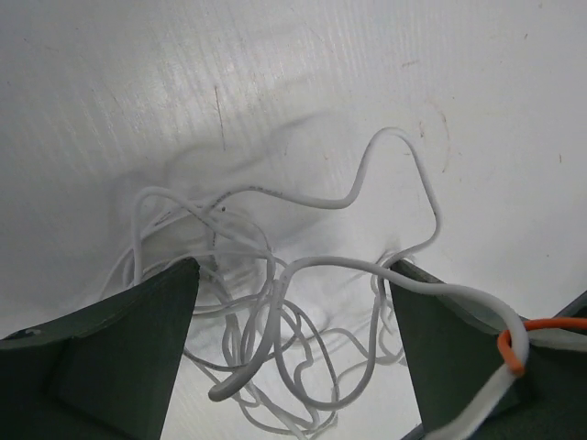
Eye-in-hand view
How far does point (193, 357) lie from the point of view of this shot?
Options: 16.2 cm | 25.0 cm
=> 16.2 cm
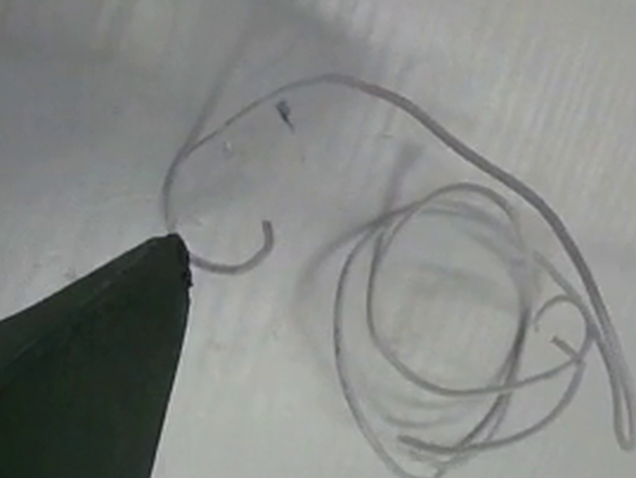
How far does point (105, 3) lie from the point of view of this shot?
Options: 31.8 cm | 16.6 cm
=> 16.6 cm
